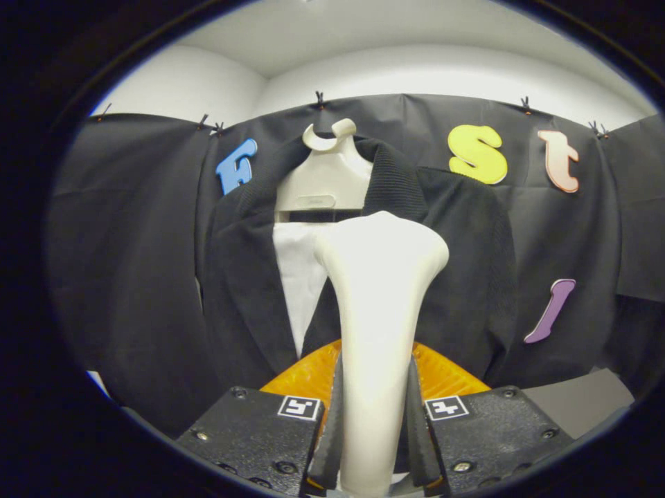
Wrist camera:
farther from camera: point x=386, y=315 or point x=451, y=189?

Point x=451, y=189.

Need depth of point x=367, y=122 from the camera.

0.643 m.

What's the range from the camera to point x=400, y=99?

0.597 m.

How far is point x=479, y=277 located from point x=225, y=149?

1.080 m.

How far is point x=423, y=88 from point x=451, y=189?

0.800 m.

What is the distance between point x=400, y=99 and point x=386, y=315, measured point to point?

0.843 m.

